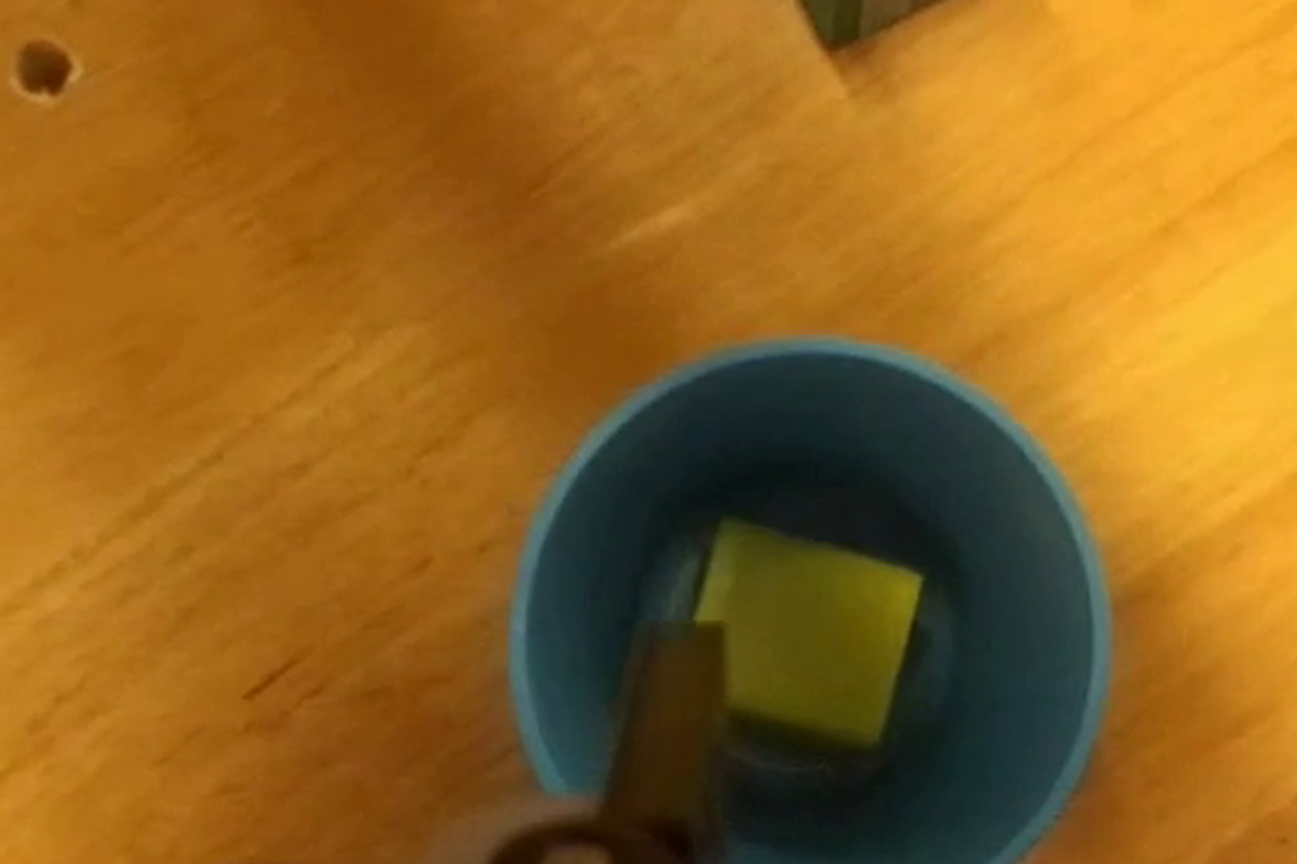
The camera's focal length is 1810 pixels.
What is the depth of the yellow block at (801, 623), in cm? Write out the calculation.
True span ≈ 3.2 cm
Edges: (770, 741), (822, 546)
Span in pixels = √((822 − 770)² + (741 − 546)²) = 202 px
Distance from the camera = focal length × true span / span in pixels = 1810 × 3.2 / 202 = 28.7 cm
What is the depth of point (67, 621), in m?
0.314
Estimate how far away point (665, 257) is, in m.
0.321
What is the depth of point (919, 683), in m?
0.308
